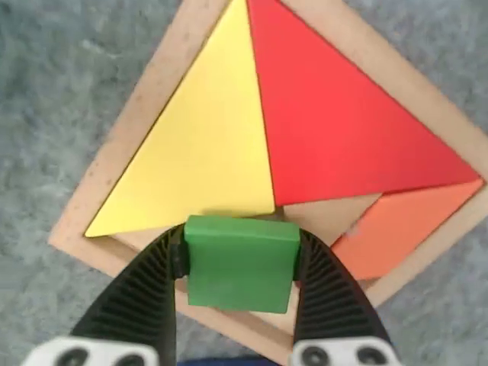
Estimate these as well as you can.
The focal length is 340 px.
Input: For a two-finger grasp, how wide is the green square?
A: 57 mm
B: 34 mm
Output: B: 34 mm
